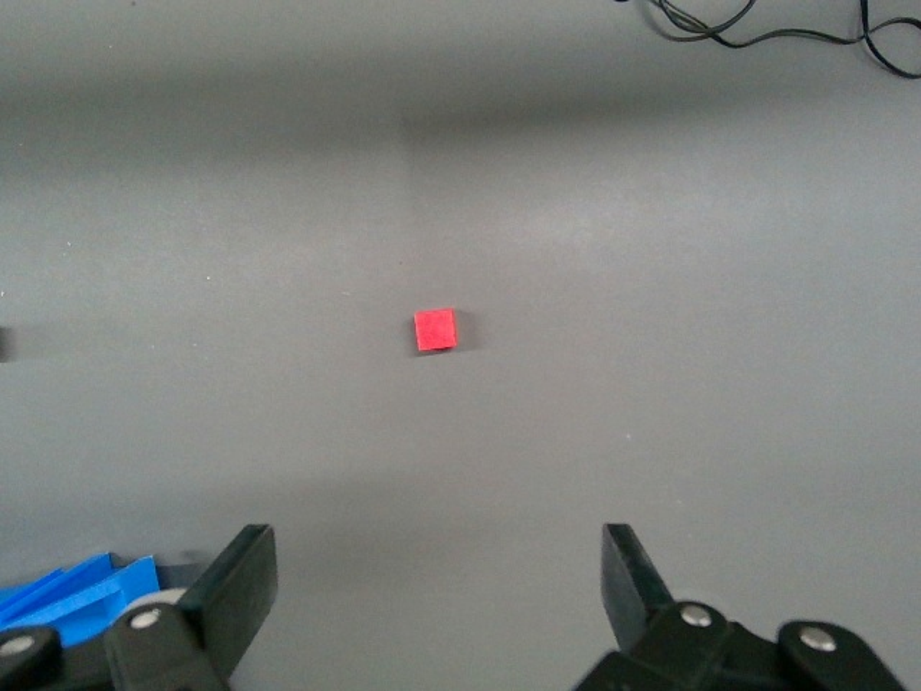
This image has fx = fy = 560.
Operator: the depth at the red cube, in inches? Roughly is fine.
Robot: Roughly 21 inches
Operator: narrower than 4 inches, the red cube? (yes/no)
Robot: Yes
